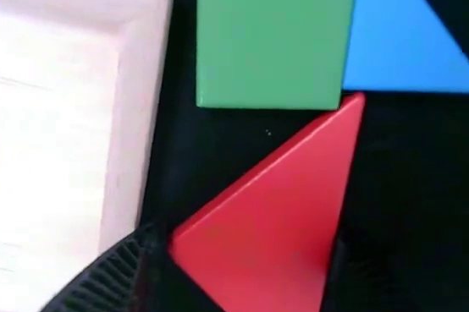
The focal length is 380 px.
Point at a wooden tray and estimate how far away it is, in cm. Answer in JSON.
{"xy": [141, 112], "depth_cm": 10.8}
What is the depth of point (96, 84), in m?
0.107
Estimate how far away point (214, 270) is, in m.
0.120
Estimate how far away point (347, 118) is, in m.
0.103
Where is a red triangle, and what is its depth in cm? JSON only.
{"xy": [273, 265], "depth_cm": 11.8}
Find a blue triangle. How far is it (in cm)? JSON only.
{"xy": [404, 43], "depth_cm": 9.5}
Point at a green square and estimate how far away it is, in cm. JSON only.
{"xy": [273, 43], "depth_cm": 9.7}
